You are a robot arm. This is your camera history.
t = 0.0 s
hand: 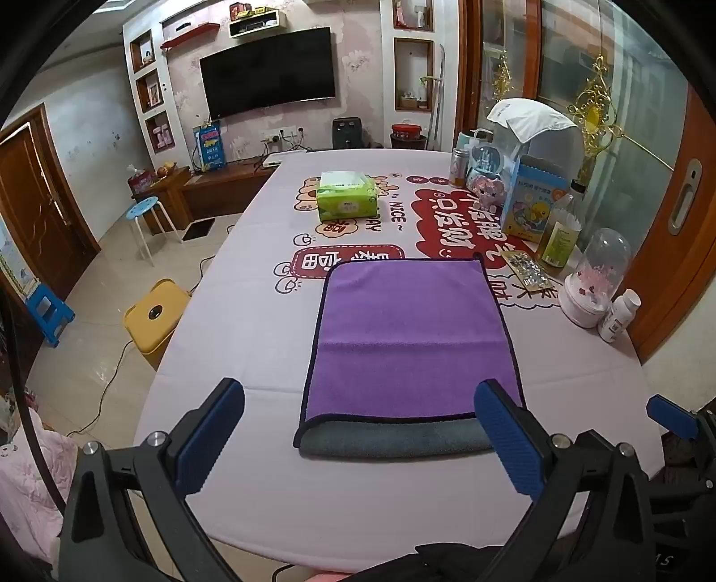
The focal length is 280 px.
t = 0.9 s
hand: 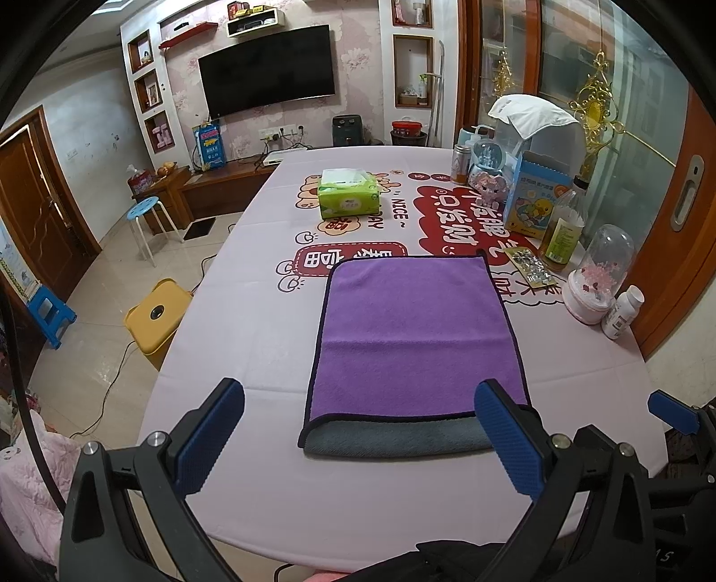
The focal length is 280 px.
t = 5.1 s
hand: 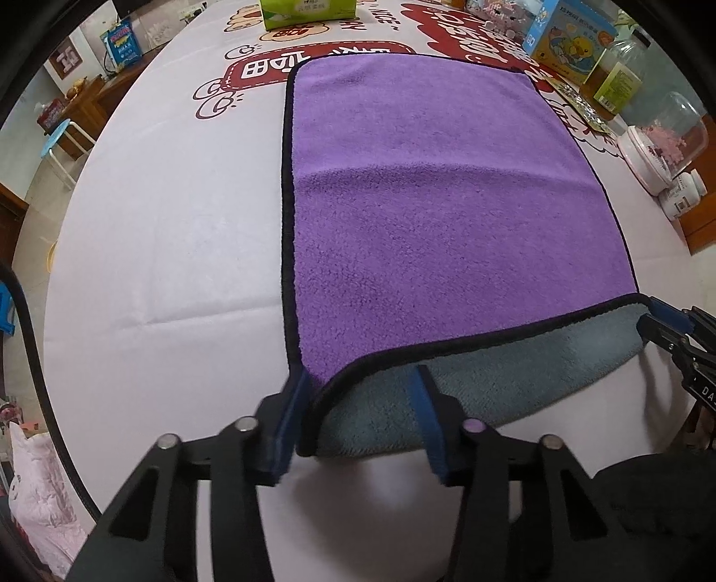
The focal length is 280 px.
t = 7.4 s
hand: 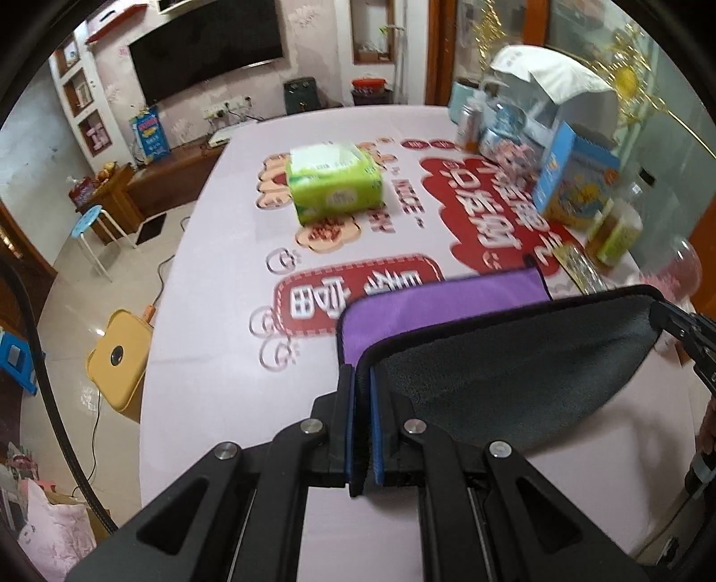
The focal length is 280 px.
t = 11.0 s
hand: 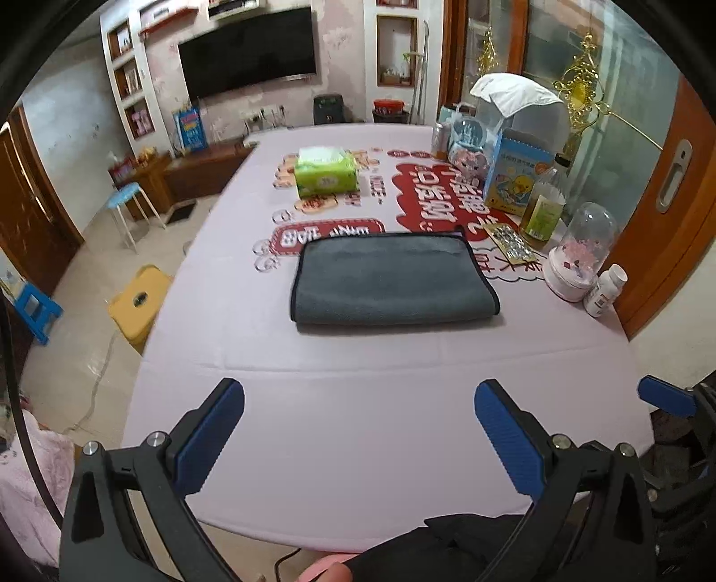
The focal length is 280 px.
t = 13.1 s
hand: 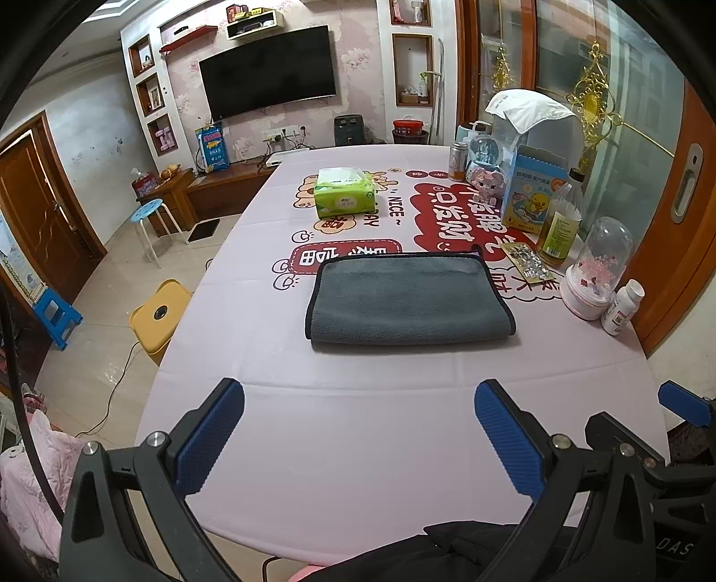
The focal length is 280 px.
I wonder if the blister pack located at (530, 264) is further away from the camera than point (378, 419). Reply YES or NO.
YES.
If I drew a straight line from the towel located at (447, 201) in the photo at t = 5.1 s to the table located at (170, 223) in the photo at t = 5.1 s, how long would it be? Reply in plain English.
18.5 cm or so.
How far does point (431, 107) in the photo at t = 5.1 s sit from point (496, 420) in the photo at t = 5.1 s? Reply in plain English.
Around 22.7 cm.
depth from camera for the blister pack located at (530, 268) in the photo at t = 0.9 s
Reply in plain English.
Around 45.9 cm.
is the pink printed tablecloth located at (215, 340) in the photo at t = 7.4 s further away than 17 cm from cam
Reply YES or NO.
YES.
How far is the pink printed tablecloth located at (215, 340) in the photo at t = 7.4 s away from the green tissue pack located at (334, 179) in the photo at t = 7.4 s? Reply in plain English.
Around 26.8 cm.
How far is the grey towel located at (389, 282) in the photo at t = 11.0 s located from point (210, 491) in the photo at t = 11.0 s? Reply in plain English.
That's roughly 38.6 cm.
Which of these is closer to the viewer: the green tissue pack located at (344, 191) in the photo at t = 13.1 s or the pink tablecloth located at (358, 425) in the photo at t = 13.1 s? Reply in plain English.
The nearer one is the pink tablecloth.
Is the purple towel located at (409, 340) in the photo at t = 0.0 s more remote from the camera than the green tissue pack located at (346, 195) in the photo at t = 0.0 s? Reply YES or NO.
NO.
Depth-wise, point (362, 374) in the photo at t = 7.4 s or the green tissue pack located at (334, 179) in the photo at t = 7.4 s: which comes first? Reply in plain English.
It looks like point (362, 374) in the photo at t = 7.4 s is nearer.
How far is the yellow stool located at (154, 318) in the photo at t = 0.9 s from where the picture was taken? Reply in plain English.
Approximately 84.3 cm.
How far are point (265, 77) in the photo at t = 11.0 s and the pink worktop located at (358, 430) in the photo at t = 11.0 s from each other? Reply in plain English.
Just about 237.8 cm.
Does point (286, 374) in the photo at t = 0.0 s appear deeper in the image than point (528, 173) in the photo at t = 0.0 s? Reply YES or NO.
NO.
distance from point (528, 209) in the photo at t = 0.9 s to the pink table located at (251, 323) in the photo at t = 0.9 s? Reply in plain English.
Best guess: 60.3 cm.
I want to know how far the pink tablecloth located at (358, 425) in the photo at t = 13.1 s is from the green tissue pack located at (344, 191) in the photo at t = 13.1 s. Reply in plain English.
About 46.6 cm, straight-line.
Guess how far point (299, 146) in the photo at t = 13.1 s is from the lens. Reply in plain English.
Point (299, 146) in the photo at t = 13.1 s sits about 207.4 cm away.
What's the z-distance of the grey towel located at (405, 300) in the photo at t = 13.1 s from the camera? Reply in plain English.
Approximately 41.2 cm.
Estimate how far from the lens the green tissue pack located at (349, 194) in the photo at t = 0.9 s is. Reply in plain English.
Around 56.1 cm.
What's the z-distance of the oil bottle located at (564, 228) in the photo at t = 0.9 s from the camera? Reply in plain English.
It's 39.3 cm away.
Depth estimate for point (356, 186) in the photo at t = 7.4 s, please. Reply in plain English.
Estimated at 36.9 cm.
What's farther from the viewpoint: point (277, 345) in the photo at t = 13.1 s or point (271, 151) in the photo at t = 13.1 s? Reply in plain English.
Point (271, 151) in the photo at t = 13.1 s, it's more distant.
